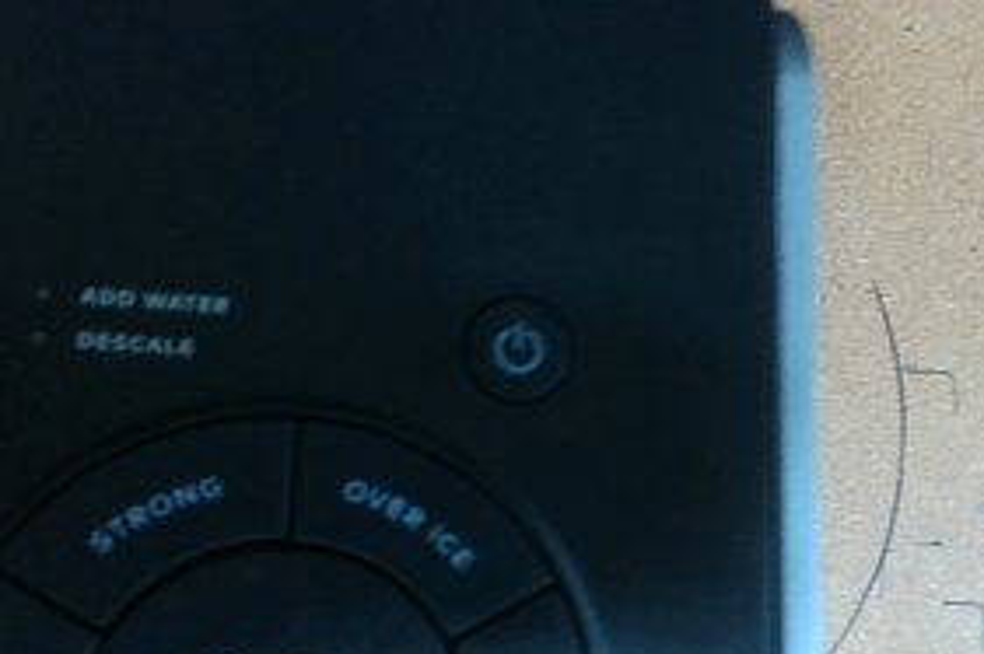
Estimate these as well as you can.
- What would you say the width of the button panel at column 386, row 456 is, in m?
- 0.012 metres
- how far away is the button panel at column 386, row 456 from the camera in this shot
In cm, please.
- 11.5 centimetres
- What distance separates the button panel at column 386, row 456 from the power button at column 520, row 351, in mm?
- 19 millimetres
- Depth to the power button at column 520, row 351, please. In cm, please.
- 12.0 centimetres
